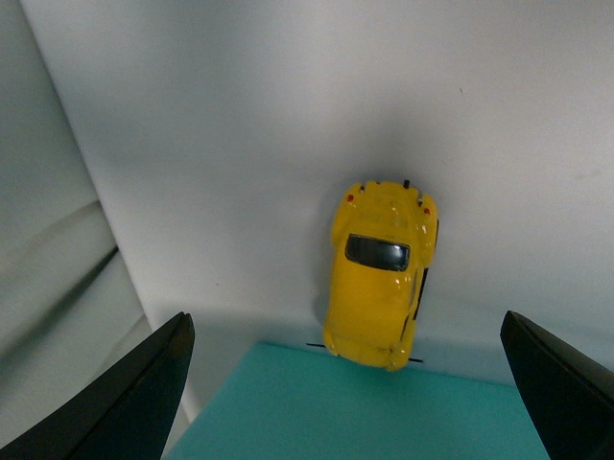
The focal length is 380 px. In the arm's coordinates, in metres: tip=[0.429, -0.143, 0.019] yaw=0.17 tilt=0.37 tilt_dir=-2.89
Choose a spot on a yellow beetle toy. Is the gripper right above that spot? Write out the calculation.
Yellow beetle toy: at (383, 273)
Where the gripper would land: (386, 209)
Gap right in the image ≈ 0.004 m
Gap up in the image ≈ -0.022 m
Image right, in the arm's axes = (cos(yaw), sin(yaw)) = (cos(0.17), sin(0.17)) = (0.986, 0.169)
Image up, in the arm's axes = (-sin(yaw), cos(yaw)) = (-0.169, 0.986)
Move = gap right × image right + gap up × image up = 0.004 × (0.986, 0.169) + (-0.022) × (-0.169, 0.986) = (0.008, -0.021) m
Goal = tip + move = (0.429, -0.143) + (0.008, -0.021) = (0.437, -0.164) m
Length of the move = √(0.008² + (-0.021)²) = 0.022 m
Lined up (within 0.02 m)? 0.022 ≥ 0.02, so no
